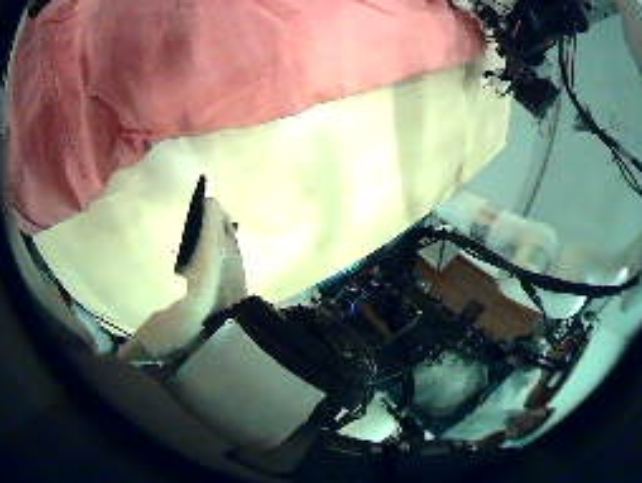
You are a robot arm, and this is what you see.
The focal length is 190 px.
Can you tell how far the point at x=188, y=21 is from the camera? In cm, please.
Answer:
4.5 cm
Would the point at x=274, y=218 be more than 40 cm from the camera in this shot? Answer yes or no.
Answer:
No
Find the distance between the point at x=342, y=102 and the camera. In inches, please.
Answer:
6.1 in
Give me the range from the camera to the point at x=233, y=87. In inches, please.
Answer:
3.5 in
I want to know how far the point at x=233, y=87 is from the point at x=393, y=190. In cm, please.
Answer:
25.7 cm
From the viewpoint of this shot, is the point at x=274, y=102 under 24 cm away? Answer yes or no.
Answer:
Yes
